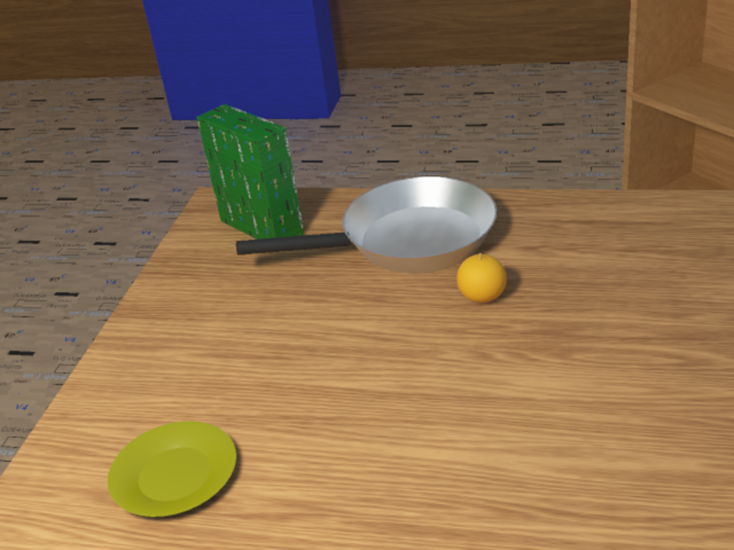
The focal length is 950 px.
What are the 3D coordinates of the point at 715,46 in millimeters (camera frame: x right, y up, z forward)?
(793, 522, 2173)

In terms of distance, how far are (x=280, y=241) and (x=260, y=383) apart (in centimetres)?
25.7

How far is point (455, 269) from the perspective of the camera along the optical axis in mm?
1424

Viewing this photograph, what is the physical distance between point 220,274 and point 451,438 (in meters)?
0.516

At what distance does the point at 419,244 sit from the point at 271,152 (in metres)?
0.268

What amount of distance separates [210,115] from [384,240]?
1.112 ft

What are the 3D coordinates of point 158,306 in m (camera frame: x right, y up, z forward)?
(-0.312, -0.047, 1.431)

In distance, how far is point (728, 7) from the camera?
2100 millimetres

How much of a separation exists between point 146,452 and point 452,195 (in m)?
0.667

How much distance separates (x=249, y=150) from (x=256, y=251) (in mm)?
155

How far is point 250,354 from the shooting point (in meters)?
1.311

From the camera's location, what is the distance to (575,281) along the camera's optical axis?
1.367 meters

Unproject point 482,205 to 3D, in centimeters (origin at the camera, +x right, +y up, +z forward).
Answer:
(18.3, 11.0, 151.2)

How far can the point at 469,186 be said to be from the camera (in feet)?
5.049

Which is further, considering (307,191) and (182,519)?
(307,191)

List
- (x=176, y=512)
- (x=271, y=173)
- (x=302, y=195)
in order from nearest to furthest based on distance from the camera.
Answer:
(x=176, y=512), (x=271, y=173), (x=302, y=195)

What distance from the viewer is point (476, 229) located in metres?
1.501

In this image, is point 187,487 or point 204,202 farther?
point 204,202

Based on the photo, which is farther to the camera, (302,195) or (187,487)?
(302,195)

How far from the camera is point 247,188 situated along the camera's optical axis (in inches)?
59.02

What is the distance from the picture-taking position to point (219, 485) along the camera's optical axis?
3.589 ft

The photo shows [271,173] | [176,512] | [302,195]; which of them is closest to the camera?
[176,512]

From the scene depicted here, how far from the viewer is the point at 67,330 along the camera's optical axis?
2.656 metres
